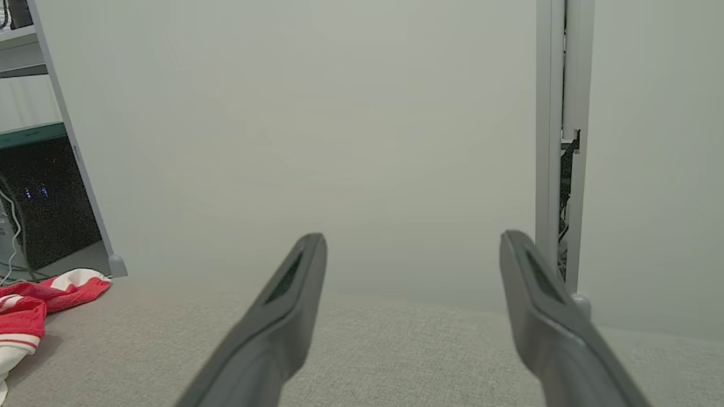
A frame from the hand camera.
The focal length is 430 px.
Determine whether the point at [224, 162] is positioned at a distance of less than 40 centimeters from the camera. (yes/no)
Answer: no
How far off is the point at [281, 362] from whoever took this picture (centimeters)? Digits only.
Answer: 8.1
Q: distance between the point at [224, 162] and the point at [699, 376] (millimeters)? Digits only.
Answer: 775
